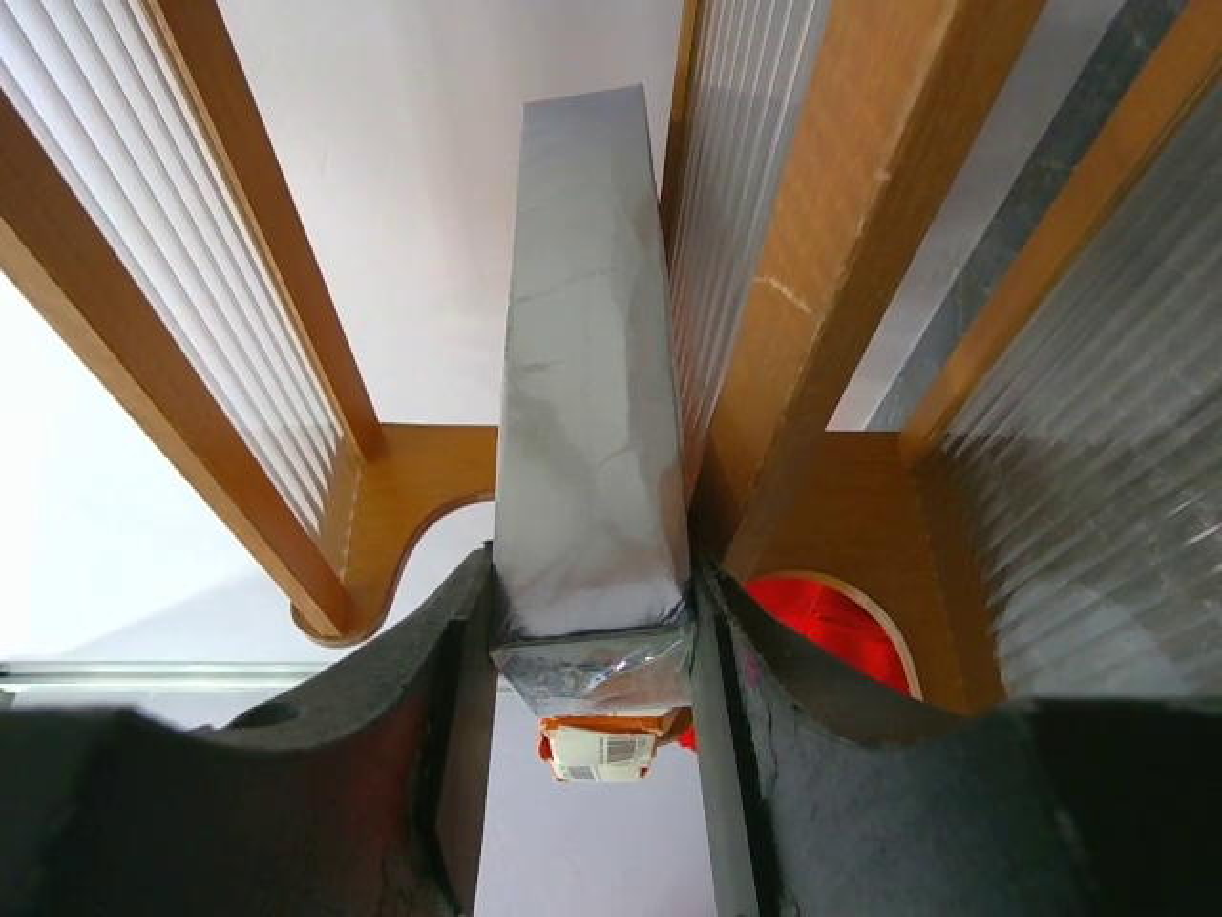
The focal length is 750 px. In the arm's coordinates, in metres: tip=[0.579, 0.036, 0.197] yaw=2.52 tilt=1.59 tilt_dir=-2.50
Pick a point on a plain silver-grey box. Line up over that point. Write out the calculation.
Plain silver-grey box: at (590, 419)
Going straight down, the gripper lands: right of the picture
Error right in the picture ≈ 0.025 m (measured in the arm's xy plane; from this camera angle, the point appears left of the landing spot)
Error up in the picture ≈ 0.015 m
Picture right, in the arm's axes = (cos(yaw), sin(yaw)) = (cos(2.52), sin(2.52)) = (-0.813, 0.582)
Picture up, in the arm's axes = (-sin(yaw), cos(yaw)) = (-0.582, -0.813)
Move = error right * picture right + error up * picture up = 0.025 * (-0.813, 0.582) + 0.015 * (-0.582, -0.813) = (-0.029, 0.002) m
New position = tip + move = (0.579, 0.036) + (-0.029, 0.002) = (0.550, 0.038) m
Distance to move = sqrt((-0.029)^2 + 0.002^2) = 0.029 m
Lined up before the move (within 0.02 m)? 0.029 >= 0.02, so no
